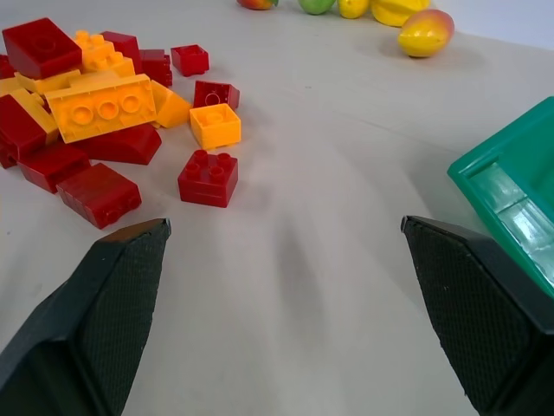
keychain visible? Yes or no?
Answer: No
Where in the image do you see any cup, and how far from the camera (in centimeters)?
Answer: I don't see any cup in this image.
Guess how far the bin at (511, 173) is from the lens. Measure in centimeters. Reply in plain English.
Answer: Judging by eye, the bin at (511, 173) is 21 centimetres from the camera.
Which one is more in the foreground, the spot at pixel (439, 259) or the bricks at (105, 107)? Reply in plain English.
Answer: Between the spot at pixel (439, 259) and the bricks at (105, 107), the one more in the foreground is the spot at pixel (439, 259).
